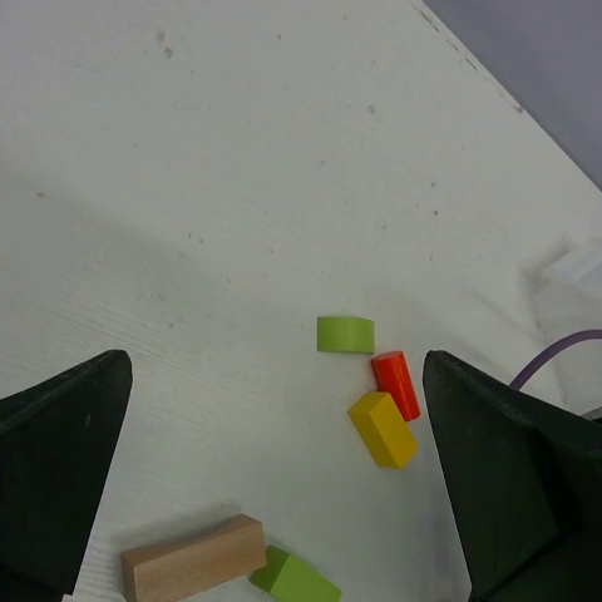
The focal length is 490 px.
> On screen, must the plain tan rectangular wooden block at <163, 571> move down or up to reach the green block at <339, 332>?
up
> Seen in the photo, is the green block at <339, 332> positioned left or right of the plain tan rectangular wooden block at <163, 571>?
right
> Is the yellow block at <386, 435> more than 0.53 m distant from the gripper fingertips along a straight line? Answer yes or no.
No.
